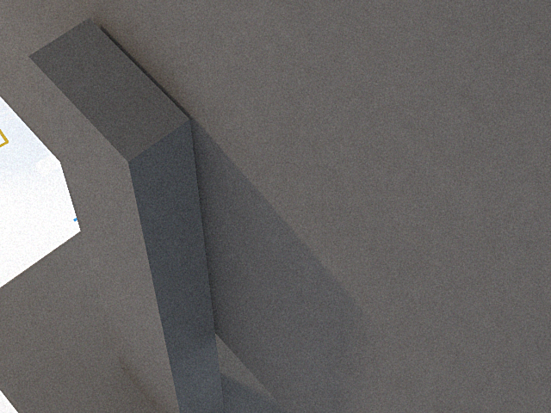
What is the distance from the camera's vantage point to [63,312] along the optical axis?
65.8 centimetres

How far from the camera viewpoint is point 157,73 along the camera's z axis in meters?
0.398

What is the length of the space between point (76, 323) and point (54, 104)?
258 millimetres

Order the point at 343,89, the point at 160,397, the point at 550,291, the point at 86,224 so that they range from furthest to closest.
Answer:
the point at 160,397 → the point at 86,224 → the point at 343,89 → the point at 550,291

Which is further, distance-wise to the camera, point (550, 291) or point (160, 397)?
point (160, 397)

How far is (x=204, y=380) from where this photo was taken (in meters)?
0.572

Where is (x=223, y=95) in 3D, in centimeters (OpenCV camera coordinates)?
(-1.5, -3.3, 36.2)

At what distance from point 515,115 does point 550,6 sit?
3.4 cm

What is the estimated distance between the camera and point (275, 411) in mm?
629

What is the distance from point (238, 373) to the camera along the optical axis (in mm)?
639

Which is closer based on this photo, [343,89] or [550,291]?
[550,291]

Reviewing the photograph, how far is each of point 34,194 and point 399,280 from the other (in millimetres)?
408

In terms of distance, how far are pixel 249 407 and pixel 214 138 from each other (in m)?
0.270

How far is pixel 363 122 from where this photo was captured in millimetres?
297

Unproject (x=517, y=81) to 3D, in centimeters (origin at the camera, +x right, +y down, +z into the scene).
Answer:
(4.6, -2.4, 23.3)

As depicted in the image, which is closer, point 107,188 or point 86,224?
point 107,188

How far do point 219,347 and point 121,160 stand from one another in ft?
0.891

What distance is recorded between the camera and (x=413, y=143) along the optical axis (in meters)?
0.282

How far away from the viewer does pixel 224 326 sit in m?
0.526

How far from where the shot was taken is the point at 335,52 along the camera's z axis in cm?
28.7

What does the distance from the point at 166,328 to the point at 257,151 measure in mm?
153

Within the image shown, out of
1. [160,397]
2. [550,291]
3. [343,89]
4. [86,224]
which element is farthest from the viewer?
[160,397]

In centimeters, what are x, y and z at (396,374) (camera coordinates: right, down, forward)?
(3.8, 5.3, 38.7)
